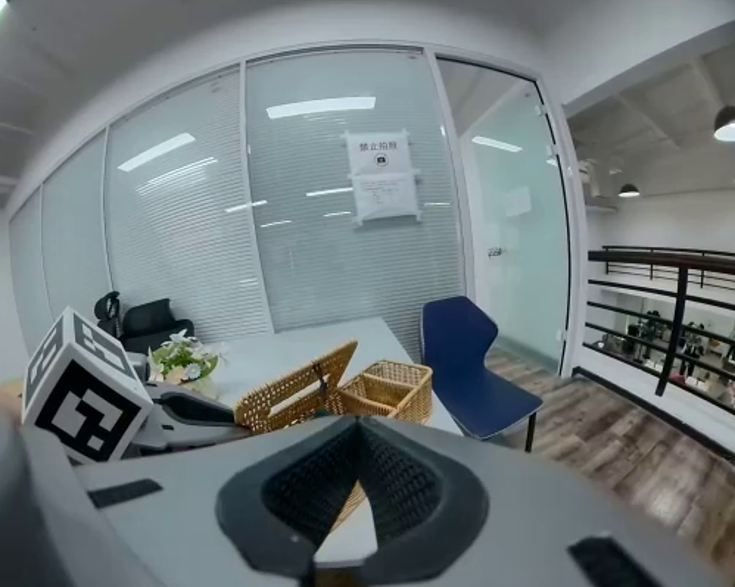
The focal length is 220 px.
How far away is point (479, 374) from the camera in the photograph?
38.48 inches

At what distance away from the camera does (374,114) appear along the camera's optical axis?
1025 millimetres

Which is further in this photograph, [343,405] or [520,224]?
[520,224]

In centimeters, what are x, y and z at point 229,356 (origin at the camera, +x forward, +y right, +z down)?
(79.4, -56.7, 25.5)

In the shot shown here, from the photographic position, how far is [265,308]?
106.9 centimetres

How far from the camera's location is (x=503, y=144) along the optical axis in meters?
1.640

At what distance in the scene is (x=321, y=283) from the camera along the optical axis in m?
1.100

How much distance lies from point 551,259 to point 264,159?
206.6 centimetres

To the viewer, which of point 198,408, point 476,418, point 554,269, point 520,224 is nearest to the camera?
point 198,408

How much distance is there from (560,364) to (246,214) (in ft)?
8.058

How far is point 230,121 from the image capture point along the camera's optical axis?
0.927 m

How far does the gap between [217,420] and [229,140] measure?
1.344 meters

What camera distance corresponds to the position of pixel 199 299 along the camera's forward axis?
3.341 ft

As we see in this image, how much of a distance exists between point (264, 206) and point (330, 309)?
624 mm

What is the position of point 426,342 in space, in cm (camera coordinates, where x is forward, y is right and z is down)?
(93.4, 25.6, 20.8)

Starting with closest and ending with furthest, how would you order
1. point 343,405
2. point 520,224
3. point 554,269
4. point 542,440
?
point 343,405 < point 542,440 < point 554,269 < point 520,224

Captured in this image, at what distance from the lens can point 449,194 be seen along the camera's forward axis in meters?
1.127

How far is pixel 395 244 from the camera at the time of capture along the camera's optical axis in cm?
112.3

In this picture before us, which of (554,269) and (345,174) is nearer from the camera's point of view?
(345,174)

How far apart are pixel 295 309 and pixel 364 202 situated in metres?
0.645

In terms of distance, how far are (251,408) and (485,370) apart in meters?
1.102

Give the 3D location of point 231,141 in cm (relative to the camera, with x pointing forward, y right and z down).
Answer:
(94.6, -70.3, -81.7)
